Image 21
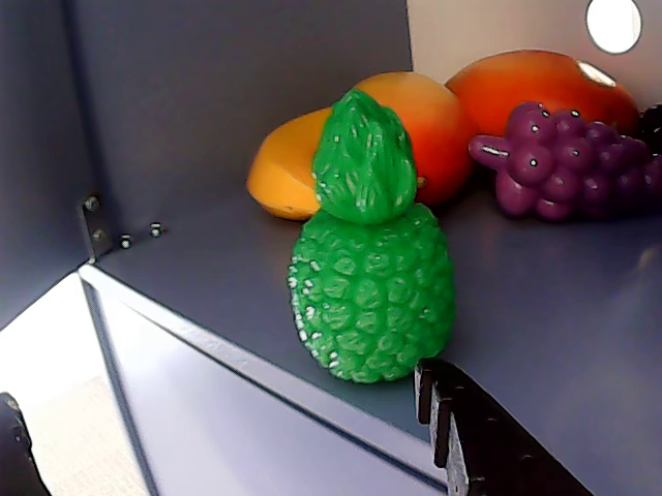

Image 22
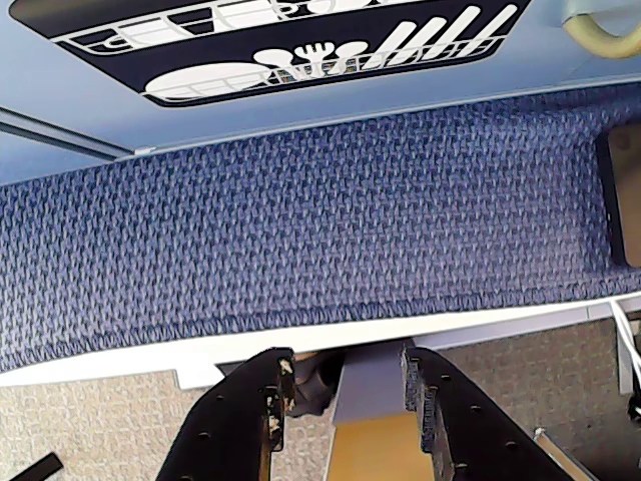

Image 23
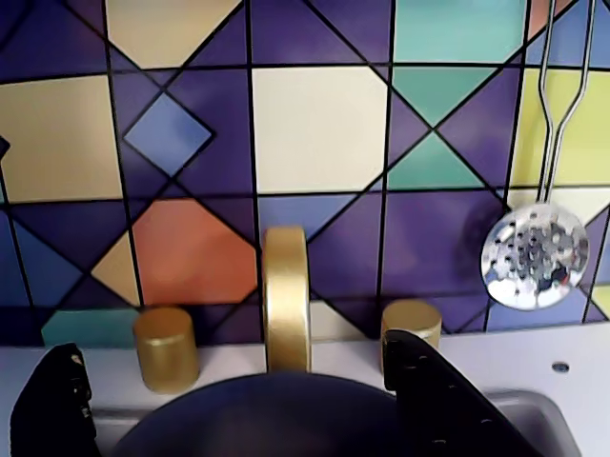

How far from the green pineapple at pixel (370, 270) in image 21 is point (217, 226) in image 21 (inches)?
7.1 inches
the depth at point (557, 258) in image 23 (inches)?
21.7 inches
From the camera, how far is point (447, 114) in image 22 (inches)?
10.1 inches
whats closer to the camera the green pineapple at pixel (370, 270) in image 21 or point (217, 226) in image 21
The green pineapple at pixel (370, 270) in image 21
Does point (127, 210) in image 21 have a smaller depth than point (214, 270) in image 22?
No
